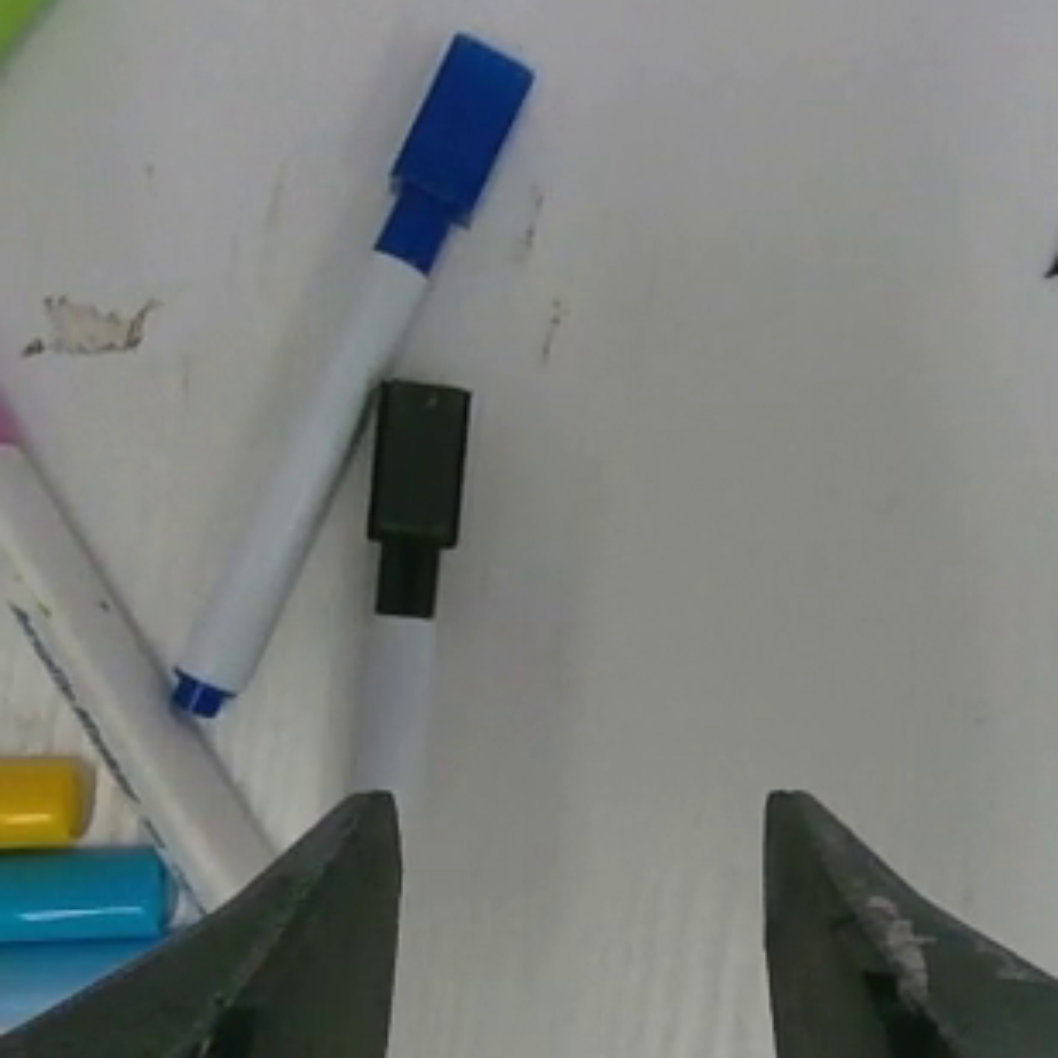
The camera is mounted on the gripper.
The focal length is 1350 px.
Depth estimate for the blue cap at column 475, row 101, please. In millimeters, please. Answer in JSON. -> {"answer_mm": 190}
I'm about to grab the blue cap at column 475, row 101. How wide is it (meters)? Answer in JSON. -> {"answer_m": 0.012}
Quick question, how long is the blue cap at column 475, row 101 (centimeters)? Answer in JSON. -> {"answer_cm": 3.2}
